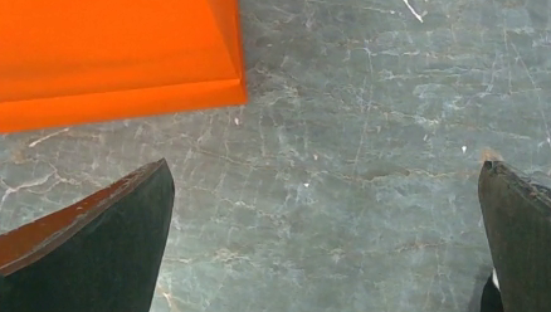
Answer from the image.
(1) Kindly provide the distance between point <450, 13> and the bag at <52, 20>. Answer in cm. Roughly is fine.
Solution: About 33 centimeters, straight-line.
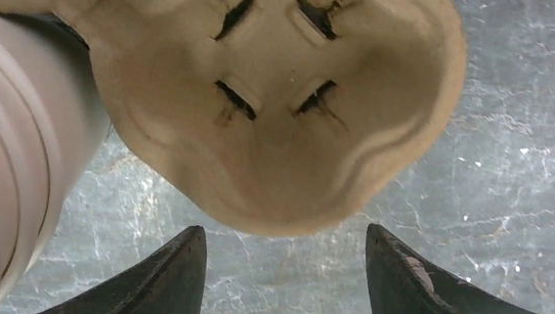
(2) Kindly provide the distance between point <175, 66> and point <9, 47>. Answer in cm. Roughly is fine.
Solution: About 6 centimeters, straight-line.
